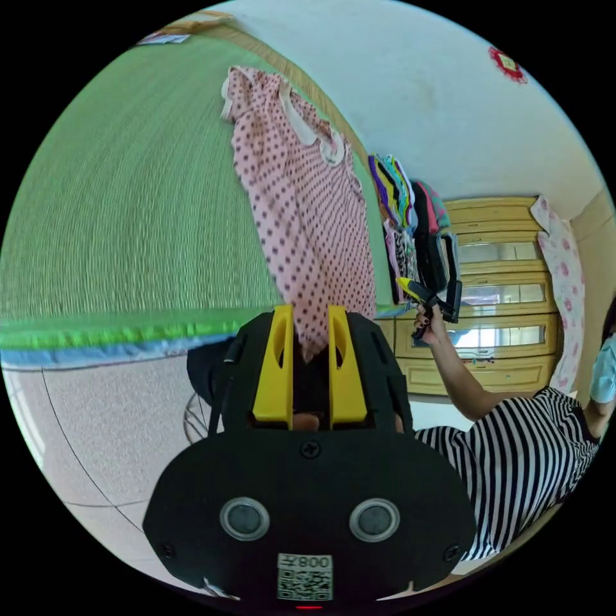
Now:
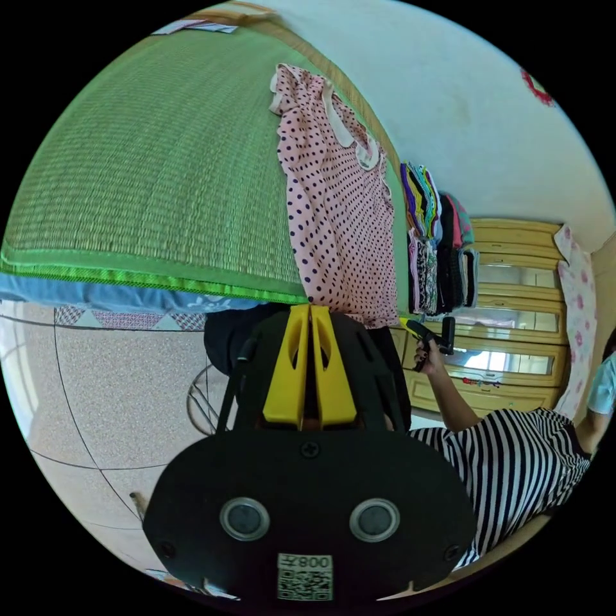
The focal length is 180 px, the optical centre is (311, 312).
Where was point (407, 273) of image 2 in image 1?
[387, 265]
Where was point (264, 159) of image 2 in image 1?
[216, 172]
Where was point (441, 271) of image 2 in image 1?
[421, 258]
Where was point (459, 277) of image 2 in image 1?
[439, 262]
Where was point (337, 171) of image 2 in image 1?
[302, 172]
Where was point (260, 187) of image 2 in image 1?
[213, 204]
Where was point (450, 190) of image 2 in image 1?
[420, 176]
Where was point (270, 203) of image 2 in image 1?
[227, 221]
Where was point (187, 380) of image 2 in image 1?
[179, 406]
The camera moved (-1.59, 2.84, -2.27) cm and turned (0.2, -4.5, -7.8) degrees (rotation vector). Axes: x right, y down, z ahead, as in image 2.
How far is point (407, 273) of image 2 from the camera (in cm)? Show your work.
In image 1: (387, 265)
Lens distortion: too large to triangulate
Depth by eye ≈ 88.2 cm
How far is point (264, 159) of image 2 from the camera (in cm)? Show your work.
In image 1: (216, 172)
Lens distortion: too large to triangulate
Depth by eye ≈ 20.7 cm
